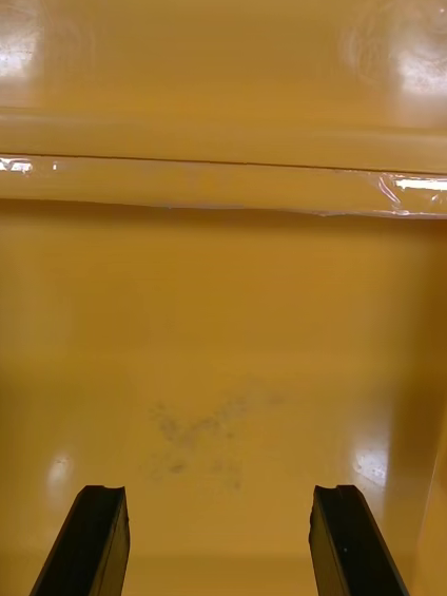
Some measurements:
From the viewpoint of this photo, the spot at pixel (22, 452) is 24.8 cm away.
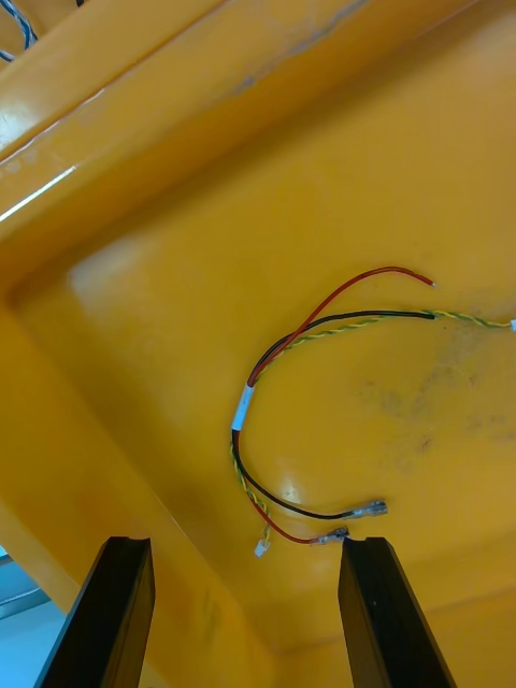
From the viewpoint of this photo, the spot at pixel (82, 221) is 14.6 cm away.
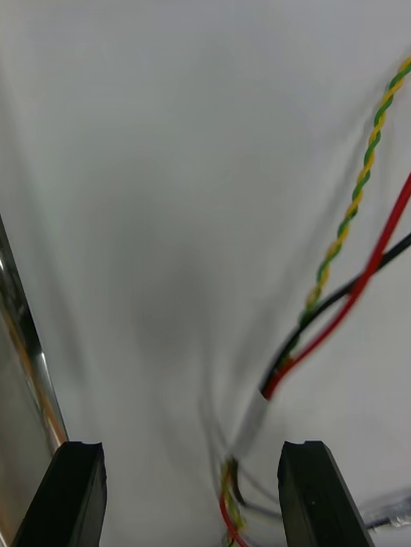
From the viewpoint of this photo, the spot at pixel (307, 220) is 10.1 cm away.
